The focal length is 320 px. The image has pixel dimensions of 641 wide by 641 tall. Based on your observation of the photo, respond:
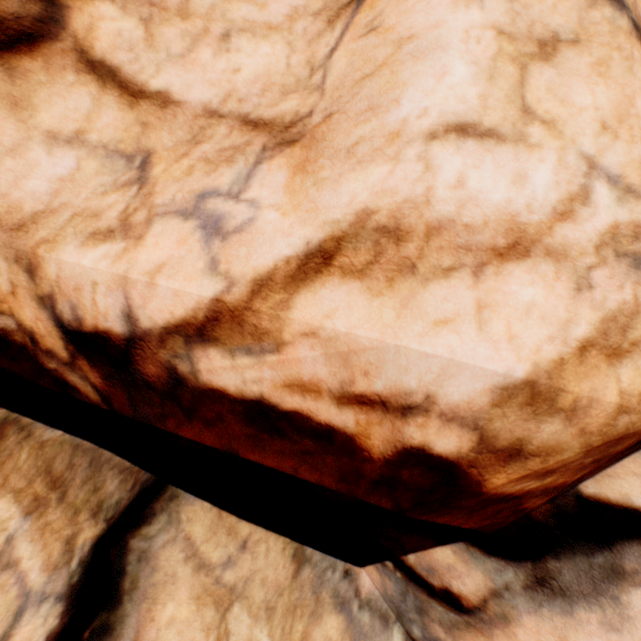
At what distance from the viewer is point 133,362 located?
2.52 meters

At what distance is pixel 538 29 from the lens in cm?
250

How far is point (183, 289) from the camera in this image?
85.0 inches

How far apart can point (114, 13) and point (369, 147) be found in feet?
8.45

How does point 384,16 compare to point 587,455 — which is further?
point 384,16

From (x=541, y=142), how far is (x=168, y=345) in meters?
3.04

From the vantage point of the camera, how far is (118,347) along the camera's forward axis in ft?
8.25

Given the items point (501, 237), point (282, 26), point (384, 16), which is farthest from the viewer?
point (282, 26)

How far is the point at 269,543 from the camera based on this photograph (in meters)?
4.37

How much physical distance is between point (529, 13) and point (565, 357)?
2.70 m

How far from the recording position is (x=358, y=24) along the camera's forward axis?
9.51 feet

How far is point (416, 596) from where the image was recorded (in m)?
3.74

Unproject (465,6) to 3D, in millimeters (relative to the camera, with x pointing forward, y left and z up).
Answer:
(2428, -1096, 2378)

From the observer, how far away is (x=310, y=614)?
3861 millimetres

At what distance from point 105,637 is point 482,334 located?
4961mm

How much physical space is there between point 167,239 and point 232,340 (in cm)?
91

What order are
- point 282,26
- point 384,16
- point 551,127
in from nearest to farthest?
1. point 551,127
2. point 384,16
3. point 282,26

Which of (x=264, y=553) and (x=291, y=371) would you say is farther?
(x=264, y=553)

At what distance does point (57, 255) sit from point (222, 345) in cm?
147

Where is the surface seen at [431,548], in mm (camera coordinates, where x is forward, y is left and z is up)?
(3586, -1238, -2549)

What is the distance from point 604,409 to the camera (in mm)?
1968

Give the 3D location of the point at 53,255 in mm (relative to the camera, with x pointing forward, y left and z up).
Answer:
(2418, 2014, 487)
